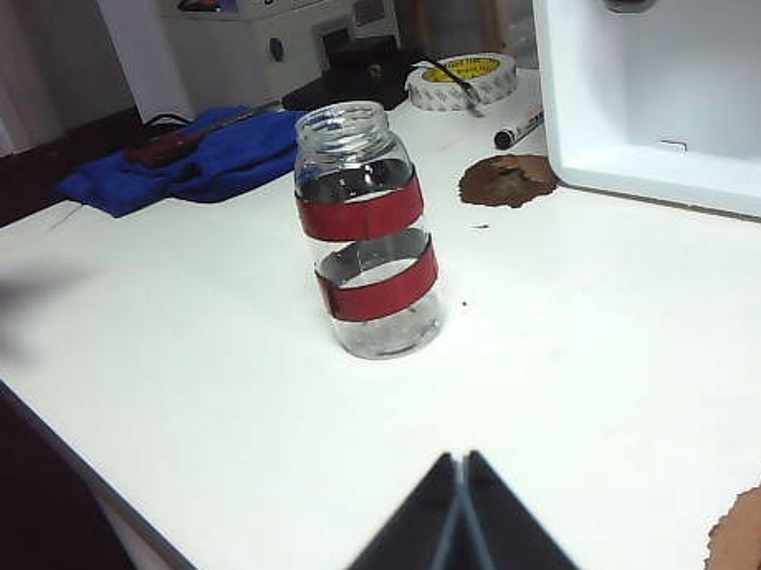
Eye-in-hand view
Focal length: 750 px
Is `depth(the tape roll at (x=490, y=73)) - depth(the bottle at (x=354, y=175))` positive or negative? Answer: positive
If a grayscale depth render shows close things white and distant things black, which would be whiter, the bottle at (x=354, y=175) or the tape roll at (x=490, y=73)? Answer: the bottle
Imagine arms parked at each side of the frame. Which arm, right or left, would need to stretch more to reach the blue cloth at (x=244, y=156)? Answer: right
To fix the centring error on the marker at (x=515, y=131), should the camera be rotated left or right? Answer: right
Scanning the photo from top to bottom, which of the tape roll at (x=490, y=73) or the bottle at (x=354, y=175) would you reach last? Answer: the bottle
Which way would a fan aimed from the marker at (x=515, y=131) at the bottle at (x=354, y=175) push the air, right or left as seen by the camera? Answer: left
